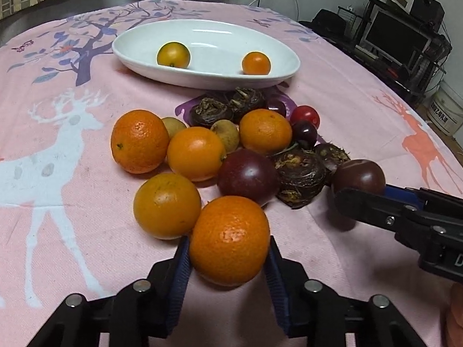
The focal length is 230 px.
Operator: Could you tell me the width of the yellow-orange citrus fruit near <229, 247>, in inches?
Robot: about 1.4 inches
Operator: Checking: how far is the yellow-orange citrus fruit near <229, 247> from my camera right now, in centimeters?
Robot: about 9.6 centimeters
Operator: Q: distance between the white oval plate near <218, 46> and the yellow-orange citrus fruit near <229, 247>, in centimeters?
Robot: about 34.0 centimeters
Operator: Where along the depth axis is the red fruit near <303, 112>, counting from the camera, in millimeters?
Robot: about 200 millimeters
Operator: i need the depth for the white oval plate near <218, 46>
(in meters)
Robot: about 0.324 meters
